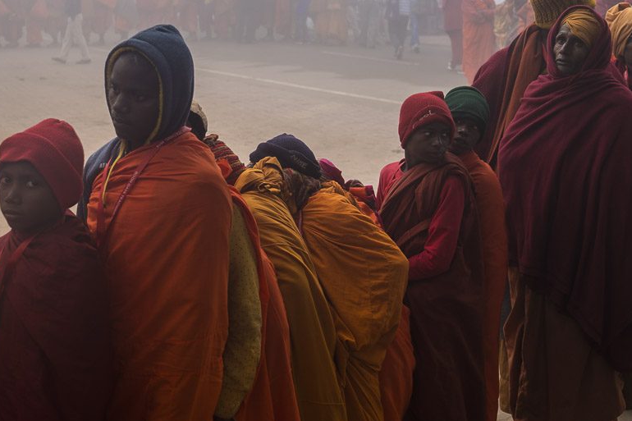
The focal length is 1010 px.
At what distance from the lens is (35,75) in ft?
61.5

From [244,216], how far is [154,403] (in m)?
0.59

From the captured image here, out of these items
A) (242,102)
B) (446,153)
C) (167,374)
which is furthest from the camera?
(242,102)

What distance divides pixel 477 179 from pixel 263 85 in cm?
1314

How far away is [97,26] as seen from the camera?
84.6ft

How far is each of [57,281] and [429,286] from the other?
1.57m

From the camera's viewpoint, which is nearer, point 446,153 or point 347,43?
point 446,153

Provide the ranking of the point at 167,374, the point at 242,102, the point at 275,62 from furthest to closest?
the point at 275,62 → the point at 242,102 → the point at 167,374

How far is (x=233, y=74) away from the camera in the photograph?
1857cm

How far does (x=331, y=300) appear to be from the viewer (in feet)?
11.2

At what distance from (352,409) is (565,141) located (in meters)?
1.44

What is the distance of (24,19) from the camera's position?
26.0 meters

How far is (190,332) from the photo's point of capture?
2.69 metres

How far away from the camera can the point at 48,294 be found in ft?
8.52

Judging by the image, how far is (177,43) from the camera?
2833 millimetres

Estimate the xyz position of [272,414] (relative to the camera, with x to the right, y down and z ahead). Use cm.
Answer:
(-13, 60, 298)

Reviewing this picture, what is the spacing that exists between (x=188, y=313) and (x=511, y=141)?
6.64 ft

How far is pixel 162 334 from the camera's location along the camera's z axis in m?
2.70

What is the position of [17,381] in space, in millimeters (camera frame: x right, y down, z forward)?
(-768, 440, 2618)

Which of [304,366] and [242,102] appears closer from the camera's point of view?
[304,366]

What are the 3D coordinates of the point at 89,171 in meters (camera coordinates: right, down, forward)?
(-0.74, -0.13, 3.35)

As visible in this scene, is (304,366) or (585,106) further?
(585,106)

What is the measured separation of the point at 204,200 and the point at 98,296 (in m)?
0.37
